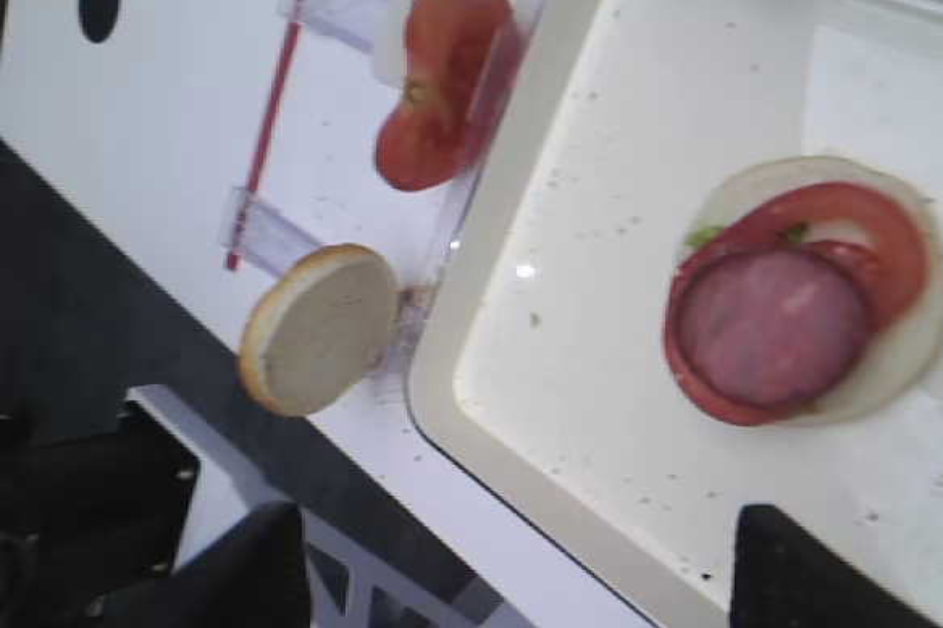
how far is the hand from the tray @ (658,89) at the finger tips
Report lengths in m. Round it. 0.24 meters.
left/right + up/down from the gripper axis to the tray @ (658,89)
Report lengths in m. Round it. Right: 0.06 meters, up: 0.05 meters.
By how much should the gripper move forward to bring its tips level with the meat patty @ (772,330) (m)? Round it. 0.14 meters.
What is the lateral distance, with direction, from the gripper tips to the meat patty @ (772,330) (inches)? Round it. Right: 3 inches.
